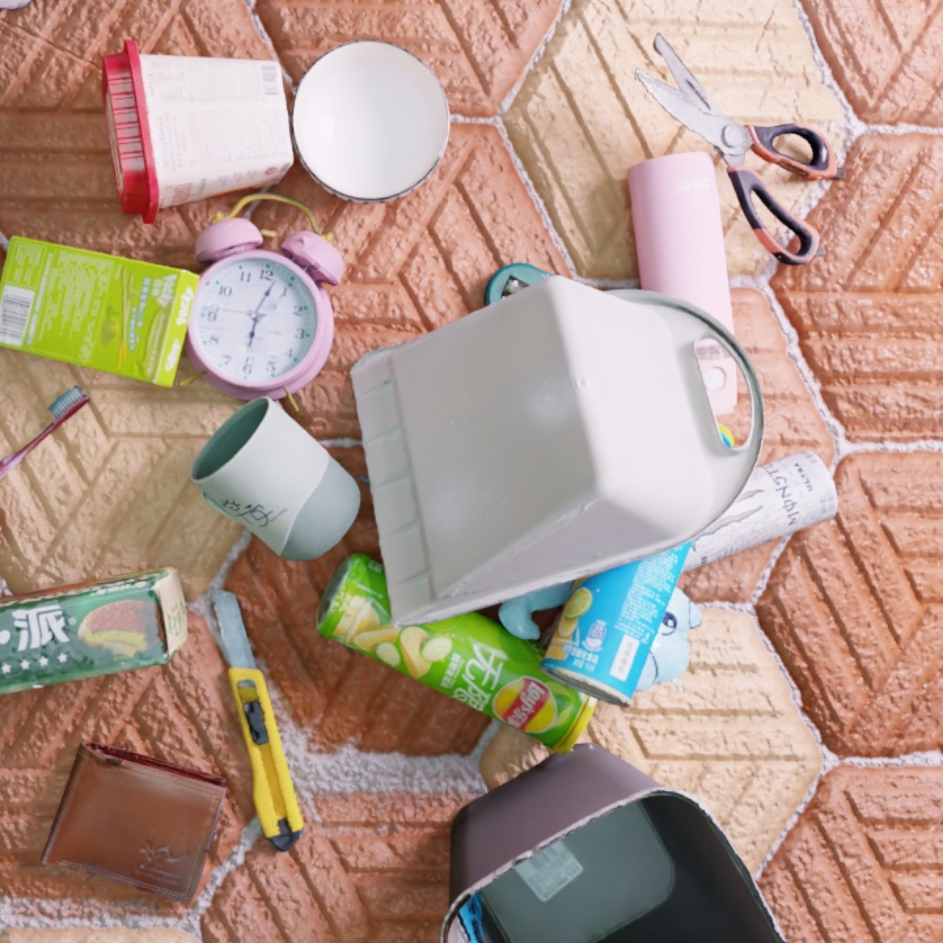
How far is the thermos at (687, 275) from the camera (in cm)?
91.8
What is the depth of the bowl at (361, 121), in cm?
90.4
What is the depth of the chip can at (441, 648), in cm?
91.8
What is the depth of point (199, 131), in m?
0.823
